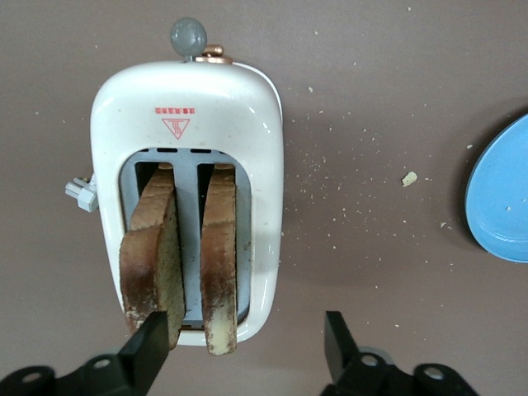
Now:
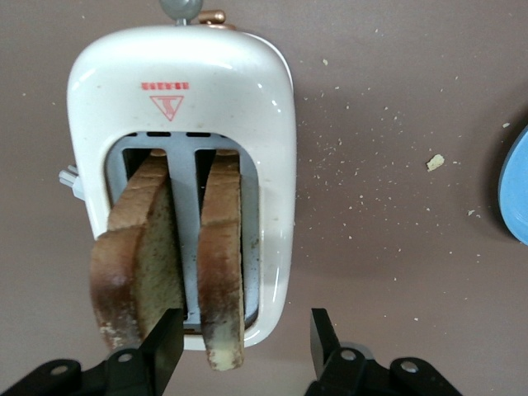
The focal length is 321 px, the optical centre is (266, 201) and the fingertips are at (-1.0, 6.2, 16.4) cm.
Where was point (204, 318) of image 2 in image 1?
[205, 303]
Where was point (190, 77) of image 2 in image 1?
[195, 104]
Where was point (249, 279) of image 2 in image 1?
[241, 278]
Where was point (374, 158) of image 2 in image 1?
[355, 175]
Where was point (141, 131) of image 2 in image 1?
[152, 147]
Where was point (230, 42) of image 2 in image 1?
[229, 76]
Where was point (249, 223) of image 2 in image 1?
[242, 228]
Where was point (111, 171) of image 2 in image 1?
[124, 181]
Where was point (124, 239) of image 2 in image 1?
[148, 236]
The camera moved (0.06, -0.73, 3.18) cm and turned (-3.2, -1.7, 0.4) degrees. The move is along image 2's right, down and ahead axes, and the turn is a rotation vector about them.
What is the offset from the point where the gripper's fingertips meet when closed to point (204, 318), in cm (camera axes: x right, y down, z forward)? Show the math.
In image 1: (205, 303)
Lens distortion: small
Corrected for the turn = (205, 303) rotated by (3.2, 1.7, -0.4) degrees = (216, 284)
Parallax in y = 284 − 318 = -34 px
Pixels from centre = 284 − 201 = 83 px
Depth = (focal length × move down − pixels from centre × move ahead) / parallax = (321 × (-0.73) − 83 × 3.18) / (-34) = (-234.33 − 263.94) / (-34) = -498.27 / (-34) = 14.7 cm
Right of the camera = (x − centre x) × depth / focal length = (204 − 266) × 14.7 / 321 = -2.8 cm
Down from the camera = (y − centre y) × depth / focal length = (318 − 201) × 14.7 / 321 = 5.4 cm
Offset = (right, down, depth) − fingertips = (-2.8, 5.4, 14.7) − (-1.0, 6.2, 16.4) = (-1.8, -0.8, -1.7) cm
Would the fingertips close on that exact spot? maybe
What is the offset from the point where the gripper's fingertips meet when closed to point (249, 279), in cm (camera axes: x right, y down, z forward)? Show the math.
In image 1: (241, 278)
Lens distortion: small
Corrected for the turn = (241, 278) rotated by (3.2, 1.7, -0.4) degrees = (251, 259)
Parallax in y = 259 − 279 = -20 px
Pixels from centre = 259 − 201 = 58 px
Depth = (focal length × move down − pixels from centre × move ahead) / parallax = (321 × (-0.73) − 58 × 3.18) / (-20) = (-234.33 − 184.44) / (-20) = -418.77 / (-20) = 20.9 cm
Right of the camera = (x − centre x) × depth / focal length = (249 − 266) × 20.9 / 321 = -1.1 cm
Down from the camera = (y − centre y) × depth / focal length = (279 − 201) × 20.9 / 321 = 5.1 cm
Offset = (right, down, depth) − fingertips = (-1.1, 5.1, 20.9) − (-1.0, 6.2, 16.4) = (-0.1, -1.1, 4.5) cm
Would the fingertips close on that exact spot? no
